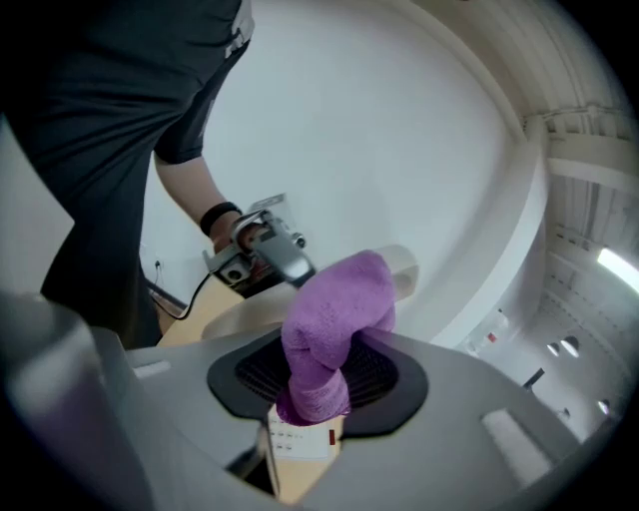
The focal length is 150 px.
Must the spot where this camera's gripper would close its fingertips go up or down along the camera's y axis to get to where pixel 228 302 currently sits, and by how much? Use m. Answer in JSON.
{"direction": "down", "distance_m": 0.128}

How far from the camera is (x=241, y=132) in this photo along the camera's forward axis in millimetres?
534

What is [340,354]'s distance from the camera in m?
0.082

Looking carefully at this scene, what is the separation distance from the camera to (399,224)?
29.97 inches

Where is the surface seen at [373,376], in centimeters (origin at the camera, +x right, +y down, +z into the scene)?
(2.9, 6.9, 6.7)

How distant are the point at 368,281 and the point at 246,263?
0.153m

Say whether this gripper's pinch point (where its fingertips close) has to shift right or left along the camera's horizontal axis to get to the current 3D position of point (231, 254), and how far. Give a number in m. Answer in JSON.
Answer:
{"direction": "left", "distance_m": 0.104}

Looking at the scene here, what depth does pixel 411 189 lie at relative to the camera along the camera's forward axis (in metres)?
0.688

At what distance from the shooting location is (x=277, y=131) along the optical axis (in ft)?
1.811

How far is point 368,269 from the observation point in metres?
0.096

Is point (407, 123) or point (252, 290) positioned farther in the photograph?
point (407, 123)

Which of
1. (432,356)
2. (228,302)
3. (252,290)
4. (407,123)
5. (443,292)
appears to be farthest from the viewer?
(443,292)

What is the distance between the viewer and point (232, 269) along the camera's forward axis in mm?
168

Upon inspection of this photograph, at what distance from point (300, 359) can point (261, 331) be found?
0.098 feet

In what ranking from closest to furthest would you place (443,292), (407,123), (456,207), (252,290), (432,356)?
(432,356) < (252,290) < (407,123) < (456,207) < (443,292)

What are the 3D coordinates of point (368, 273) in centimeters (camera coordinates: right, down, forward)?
(3.1, 1.4, 9.5)

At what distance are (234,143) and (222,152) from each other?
7.2 cm

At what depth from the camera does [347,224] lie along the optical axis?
0.746 m

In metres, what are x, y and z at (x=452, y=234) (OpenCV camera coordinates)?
(0.867, -0.117, 0.804)

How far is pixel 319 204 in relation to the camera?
2.294ft

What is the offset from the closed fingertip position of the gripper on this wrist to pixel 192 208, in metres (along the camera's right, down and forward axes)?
(-0.231, -0.134, 0.118)

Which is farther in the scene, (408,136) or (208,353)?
(408,136)

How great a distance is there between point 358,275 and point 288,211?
0.484 ft

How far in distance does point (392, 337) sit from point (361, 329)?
20 millimetres

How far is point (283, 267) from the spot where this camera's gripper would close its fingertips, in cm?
4.8

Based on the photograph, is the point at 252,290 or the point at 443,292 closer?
the point at 252,290

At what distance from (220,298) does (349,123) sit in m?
0.899
